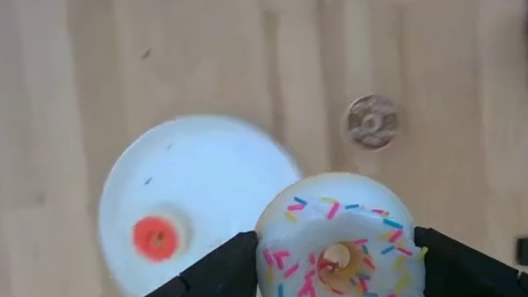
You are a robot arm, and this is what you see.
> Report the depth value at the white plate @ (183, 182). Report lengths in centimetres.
It's about 34.5 centimetres away.
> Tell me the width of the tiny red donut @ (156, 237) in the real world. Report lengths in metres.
Approximately 0.041 metres.
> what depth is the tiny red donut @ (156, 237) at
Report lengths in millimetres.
That's 330 millimetres.
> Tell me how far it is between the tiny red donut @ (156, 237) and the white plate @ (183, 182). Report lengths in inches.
Approximately 2.2 inches.
